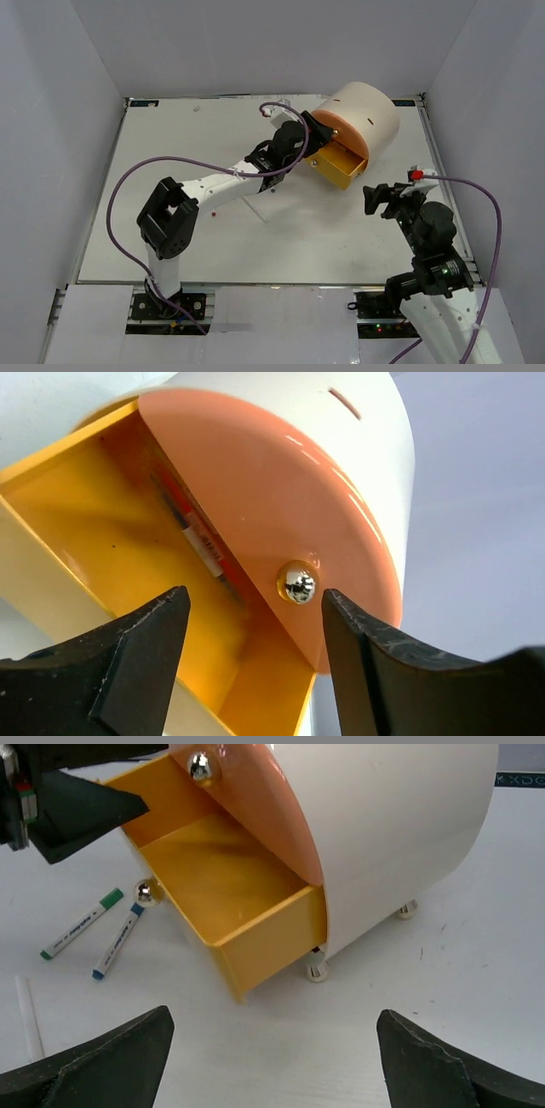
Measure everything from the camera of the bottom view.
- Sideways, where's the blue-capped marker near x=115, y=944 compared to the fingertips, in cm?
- 20.0cm left, approximately.
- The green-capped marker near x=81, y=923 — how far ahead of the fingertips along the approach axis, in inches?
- The green-capped marker near x=81, y=923 is 10.7in ahead.
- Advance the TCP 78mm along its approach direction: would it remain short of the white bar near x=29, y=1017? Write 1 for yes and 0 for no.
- 1
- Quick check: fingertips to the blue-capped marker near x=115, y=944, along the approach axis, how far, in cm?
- About 23.2cm, forward only.
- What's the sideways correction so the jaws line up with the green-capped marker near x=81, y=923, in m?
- Looks like 0.258m left.
